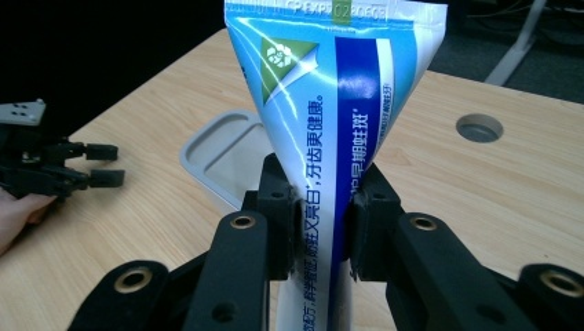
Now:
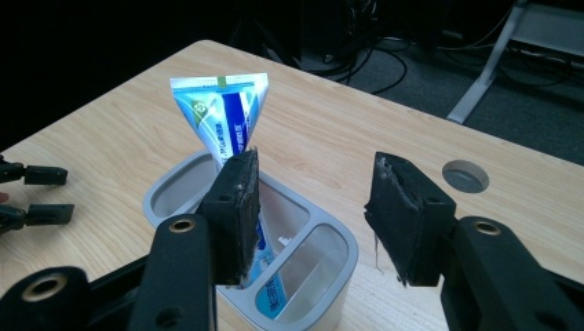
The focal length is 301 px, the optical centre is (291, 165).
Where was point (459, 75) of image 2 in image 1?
[493, 42]
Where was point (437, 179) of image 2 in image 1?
[450, 133]
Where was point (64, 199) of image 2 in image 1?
[116, 168]
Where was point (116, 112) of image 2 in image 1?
[154, 98]
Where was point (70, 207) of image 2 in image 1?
[122, 172]
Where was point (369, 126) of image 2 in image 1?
hidden
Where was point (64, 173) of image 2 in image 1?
[115, 149]
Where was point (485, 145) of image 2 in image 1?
[501, 98]
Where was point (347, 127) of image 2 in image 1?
hidden
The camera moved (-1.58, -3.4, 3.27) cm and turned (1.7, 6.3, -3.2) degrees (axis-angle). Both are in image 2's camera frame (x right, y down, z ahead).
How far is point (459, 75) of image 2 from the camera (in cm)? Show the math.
In image 1: (493, 42)
Lens distortion: small
With the camera's turn undone = (493, 42) rotated by (-1.7, -6.3, 3.2) degrees = (452, 69)
Parallax in x = 452 - 459 = -7 px, too small to triangulate
Depth by eye: about 149.8 cm
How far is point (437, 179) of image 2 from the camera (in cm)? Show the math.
In image 1: (450, 133)
Lens distortion: small
With the camera's turn undone = (450, 133) rotated by (-1.7, -6.3, 3.2) degrees = (411, 151)
Parallax in y = 151 - 179 = -28 px
Pixels from centre = 151 - 165 = -14 px
Depth = (focal length * move down - pixels from centre * move ahead) / parallax = (301 * (-3.4) - (-14) * 3.27) / (-28) = (-1023.4 - (-45.78)) / (-28) = -977.62 / (-28) = 34.9 cm
